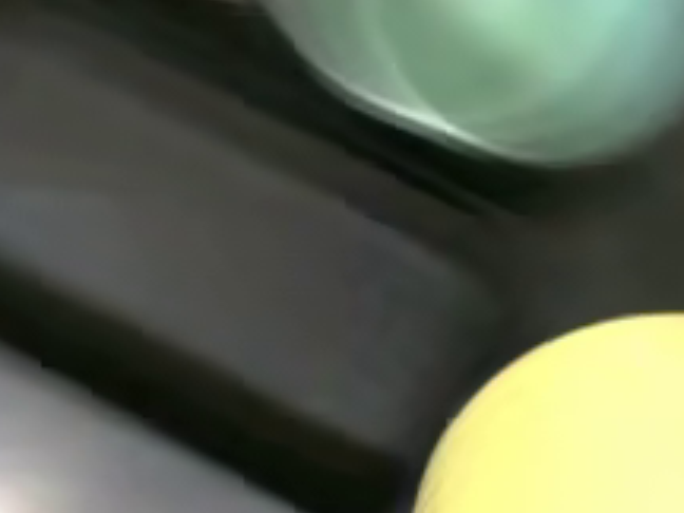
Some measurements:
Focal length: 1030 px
<question>How much distance separates the camera from the black tray located at (125, 254)? Answer in a sentence.</question>
<answer>The black tray located at (125, 254) has a depth from the camera of 29.5 centimeters.</answer>
<question>How much distance separates the camera from the spot at (267, 71)? Answer in a sentence.</question>
<answer>The spot at (267, 71) has a depth from the camera of 30.0 centimeters.</answer>
<question>How much distance separates the camera from the spot at (58, 109)? Answer in a sentence.</question>
<answer>The spot at (58, 109) has a depth from the camera of 29.5 centimeters.</answer>
<question>How much distance separates the camera from the spot at (324, 83)? Answer in a sentence.</question>
<answer>The spot at (324, 83) has a depth from the camera of 30.1 centimeters.</answer>
<question>How much distance separates the camera from the spot at (444, 147)? Answer in a sentence.</question>
<answer>The spot at (444, 147) has a depth from the camera of 30.4 centimeters.</answer>
<question>How much distance separates the camera from the spot at (258, 106)? Answer in a sentence.</question>
<answer>The spot at (258, 106) has a depth from the camera of 30.0 centimeters.</answer>
<question>distance the black tray located at (125, 254) and the spot at (68, 479)
Reply in plain English.</question>
<answer>Straight-line distance, the black tray located at (125, 254) to the spot at (68, 479): 6.8 centimeters.</answer>
<question>distance from the spot at (324, 83) to the spot at (58, 109)? Answer in a sentence.</question>
<answer>The spot at (324, 83) and the spot at (58, 109) are 7.6 centimeters apart.</answer>
